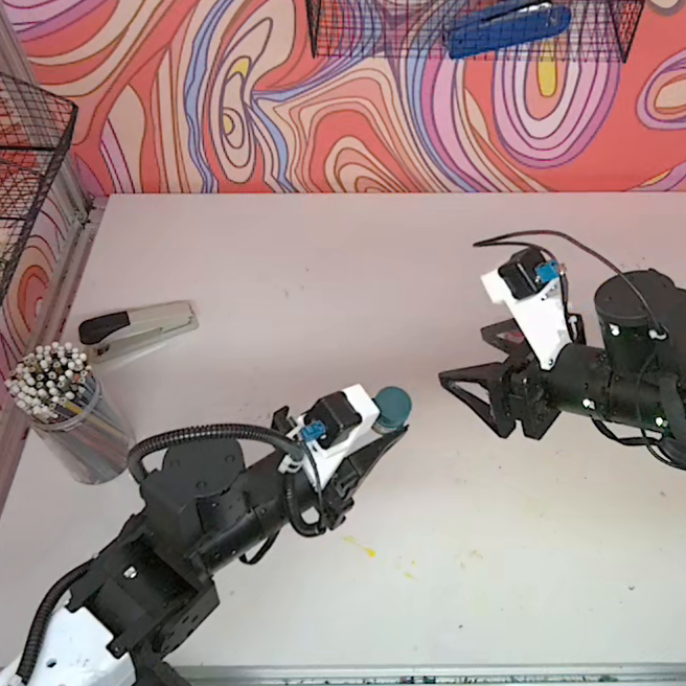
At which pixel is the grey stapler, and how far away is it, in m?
(154, 324), 1.049 m
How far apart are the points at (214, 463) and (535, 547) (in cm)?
47.6
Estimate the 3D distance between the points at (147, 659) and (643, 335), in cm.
41.4
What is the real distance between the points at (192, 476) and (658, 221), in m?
0.907
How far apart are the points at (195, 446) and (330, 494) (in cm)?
12.5
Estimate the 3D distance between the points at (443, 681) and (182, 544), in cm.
41.7
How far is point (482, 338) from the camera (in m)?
0.725
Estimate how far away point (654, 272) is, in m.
0.566
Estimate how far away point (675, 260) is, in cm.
115.0
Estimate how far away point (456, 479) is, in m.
0.929
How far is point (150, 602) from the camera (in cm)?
54.2
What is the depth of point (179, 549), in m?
0.549
